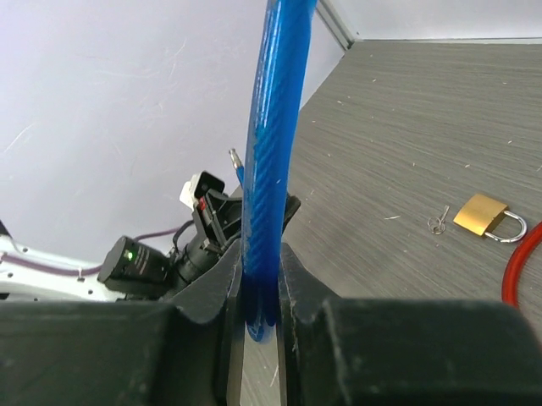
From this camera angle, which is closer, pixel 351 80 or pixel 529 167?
pixel 529 167

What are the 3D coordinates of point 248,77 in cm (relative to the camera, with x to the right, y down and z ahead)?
(-4.4, -31.9, 81.6)

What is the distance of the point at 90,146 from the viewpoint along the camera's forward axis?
0.739 metres

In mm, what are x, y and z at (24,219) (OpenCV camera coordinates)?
(-549, 29, 746)

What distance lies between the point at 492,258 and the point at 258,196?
0.395 meters

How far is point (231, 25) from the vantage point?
2.464 ft

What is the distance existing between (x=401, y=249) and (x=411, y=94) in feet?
1.012

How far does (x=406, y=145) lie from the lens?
1.802ft

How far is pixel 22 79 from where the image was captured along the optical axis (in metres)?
0.640

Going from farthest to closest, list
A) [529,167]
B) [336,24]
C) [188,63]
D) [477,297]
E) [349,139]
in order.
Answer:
[336,24]
[188,63]
[349,139]
[529,167]
[477,297]

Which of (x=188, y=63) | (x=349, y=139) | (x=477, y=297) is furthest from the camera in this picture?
(x=188, y=63)

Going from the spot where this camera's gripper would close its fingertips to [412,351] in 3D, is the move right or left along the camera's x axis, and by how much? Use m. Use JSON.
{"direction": "right", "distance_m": 0.016}

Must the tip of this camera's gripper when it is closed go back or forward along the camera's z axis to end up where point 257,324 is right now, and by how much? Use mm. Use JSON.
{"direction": "back", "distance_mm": 37}

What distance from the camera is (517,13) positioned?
491mm

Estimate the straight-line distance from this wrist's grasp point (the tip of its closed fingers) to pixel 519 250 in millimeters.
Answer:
348

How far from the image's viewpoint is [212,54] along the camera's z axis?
0.760 meters

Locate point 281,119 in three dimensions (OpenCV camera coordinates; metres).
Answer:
(0.004, -0.022, 0.085)

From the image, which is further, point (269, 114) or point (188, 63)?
point (188, 63)

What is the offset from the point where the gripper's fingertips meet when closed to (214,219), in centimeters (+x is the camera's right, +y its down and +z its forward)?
(-5.5, -0.4, 21.7)

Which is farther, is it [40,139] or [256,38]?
[256,38]

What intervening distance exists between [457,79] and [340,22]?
1.309 ft

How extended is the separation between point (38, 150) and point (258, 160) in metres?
0.788

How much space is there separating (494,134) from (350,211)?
0.230 m

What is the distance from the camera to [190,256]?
1.244 feet

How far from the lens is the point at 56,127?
697 millimetres

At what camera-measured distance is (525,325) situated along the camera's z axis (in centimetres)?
3.3

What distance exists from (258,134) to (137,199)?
0.812 meters
